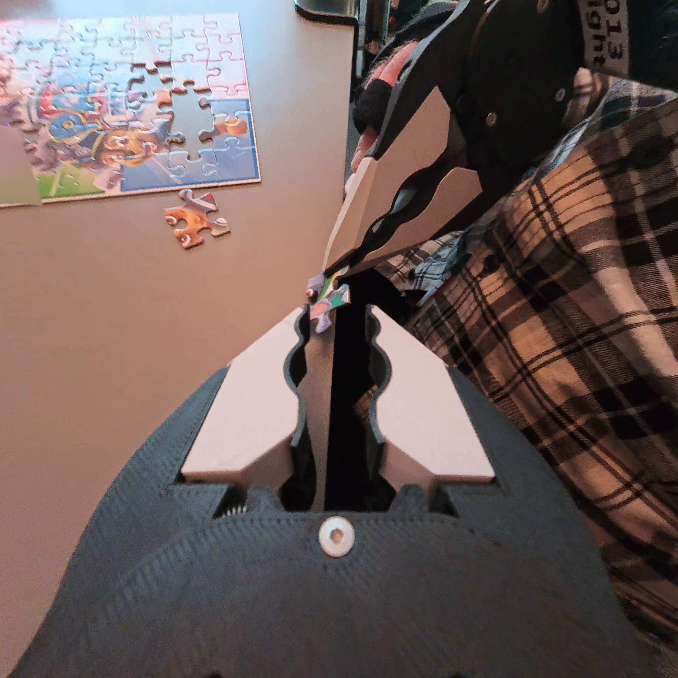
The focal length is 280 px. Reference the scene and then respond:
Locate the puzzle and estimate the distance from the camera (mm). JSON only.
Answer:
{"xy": [128, 110], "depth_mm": 235}

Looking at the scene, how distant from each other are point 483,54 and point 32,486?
11.64 inches

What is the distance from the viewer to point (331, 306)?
0.161 metres

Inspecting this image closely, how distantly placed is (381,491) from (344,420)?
0.214ft

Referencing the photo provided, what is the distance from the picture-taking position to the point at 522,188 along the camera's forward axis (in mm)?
193

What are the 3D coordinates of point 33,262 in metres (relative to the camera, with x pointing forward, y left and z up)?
(0.183, 0.197, 0.049)

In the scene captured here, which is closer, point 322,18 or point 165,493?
point 165,493

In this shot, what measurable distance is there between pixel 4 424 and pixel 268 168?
22.7 cm

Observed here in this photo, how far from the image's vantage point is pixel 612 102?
15.4cm

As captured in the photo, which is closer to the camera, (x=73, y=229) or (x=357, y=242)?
(x=357, y=242)

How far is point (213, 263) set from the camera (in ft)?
0.624

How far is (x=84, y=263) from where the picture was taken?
0.185m

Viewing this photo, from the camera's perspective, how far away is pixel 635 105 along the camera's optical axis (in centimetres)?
14.2

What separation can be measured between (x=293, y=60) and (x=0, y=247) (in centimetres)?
28.5

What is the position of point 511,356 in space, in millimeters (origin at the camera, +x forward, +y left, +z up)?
(195, -119, -12)

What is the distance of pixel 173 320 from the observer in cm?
17.5

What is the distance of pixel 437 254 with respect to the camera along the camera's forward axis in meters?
0.308

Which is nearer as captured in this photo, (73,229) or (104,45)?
(73,229)
